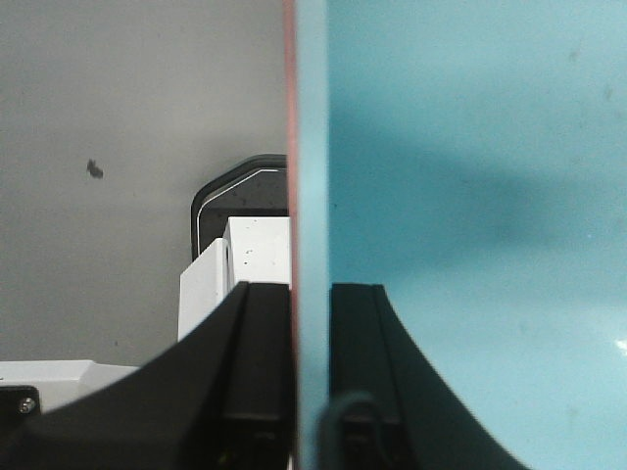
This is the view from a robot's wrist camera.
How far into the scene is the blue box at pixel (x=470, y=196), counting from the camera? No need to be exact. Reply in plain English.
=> Close to 7 inches.
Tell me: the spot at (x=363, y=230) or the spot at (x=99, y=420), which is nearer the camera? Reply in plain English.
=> I'd say the spot at (x=99, y=420).
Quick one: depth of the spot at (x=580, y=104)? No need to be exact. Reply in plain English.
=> Roughly 7 inches.
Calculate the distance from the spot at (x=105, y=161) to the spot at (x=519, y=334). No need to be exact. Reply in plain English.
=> ~37 inches
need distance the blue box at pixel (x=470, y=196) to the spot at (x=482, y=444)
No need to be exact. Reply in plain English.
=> approx 5 inches
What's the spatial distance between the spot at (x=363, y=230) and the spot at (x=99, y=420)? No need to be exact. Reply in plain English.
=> ~5 inches
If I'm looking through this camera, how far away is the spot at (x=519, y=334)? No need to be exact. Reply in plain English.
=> It's about 7 inches away.
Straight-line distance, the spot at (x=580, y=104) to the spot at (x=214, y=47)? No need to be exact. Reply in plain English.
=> approx 37 inches
